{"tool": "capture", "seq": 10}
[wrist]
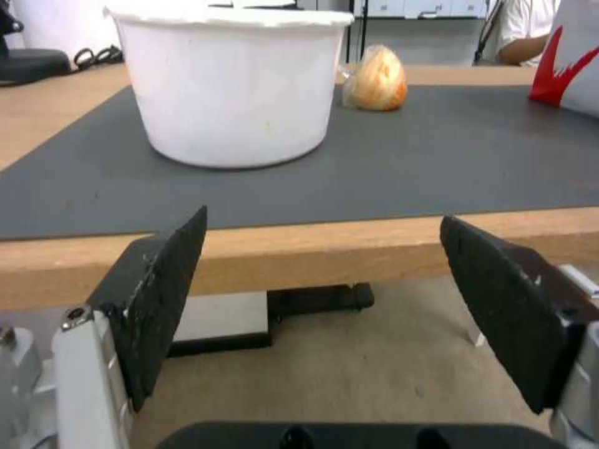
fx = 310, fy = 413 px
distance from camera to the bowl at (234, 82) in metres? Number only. 0.235
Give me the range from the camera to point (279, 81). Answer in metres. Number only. 0.249
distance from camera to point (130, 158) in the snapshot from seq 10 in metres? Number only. 0.288
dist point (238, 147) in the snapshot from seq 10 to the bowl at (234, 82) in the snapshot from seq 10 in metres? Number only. 0.045
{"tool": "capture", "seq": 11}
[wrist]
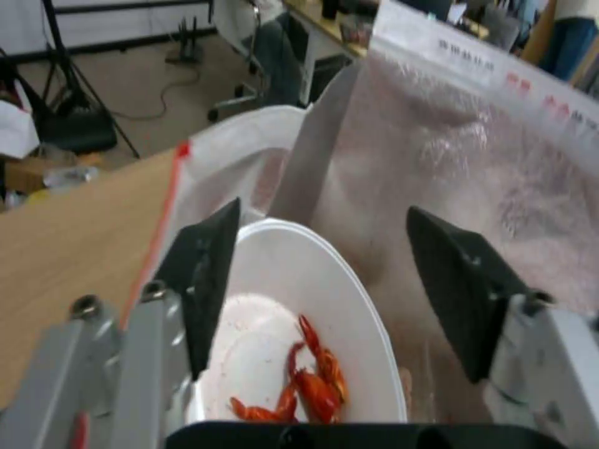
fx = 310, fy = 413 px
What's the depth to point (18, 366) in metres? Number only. 0.351
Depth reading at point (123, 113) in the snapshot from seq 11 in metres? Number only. 2.065
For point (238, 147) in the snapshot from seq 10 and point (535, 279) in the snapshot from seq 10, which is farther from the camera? point (238, 147) in the snapshot from seq 10
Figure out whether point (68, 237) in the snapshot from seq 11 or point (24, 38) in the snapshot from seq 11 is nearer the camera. point (68, 237) in the snapshot from seq 11
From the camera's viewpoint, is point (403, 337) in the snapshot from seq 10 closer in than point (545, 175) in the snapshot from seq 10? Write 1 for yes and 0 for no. 0
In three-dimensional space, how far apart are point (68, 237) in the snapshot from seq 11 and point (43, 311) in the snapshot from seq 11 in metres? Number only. 0.104
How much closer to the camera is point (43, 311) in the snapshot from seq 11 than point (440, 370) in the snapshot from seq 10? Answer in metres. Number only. 0.731
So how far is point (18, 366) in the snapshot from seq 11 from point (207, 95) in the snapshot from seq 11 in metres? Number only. 2.279
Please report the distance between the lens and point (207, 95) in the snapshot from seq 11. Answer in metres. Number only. 2.405
